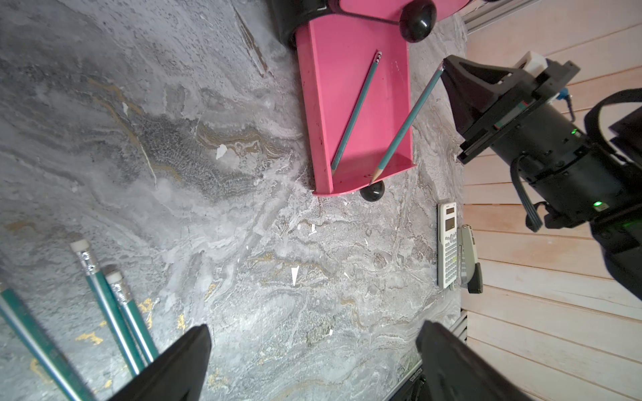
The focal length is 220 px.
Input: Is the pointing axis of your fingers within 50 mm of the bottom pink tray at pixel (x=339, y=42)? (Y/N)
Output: N
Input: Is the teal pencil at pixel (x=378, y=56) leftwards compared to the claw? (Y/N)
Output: N
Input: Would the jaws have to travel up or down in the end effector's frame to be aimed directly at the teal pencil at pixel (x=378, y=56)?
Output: up
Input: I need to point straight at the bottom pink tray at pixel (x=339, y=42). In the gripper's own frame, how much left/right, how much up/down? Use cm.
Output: 2.6 cm right, 12.4 cm up
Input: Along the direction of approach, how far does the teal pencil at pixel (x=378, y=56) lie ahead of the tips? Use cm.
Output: 25.9 cm
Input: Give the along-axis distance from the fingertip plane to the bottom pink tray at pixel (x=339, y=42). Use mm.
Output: 222 mm
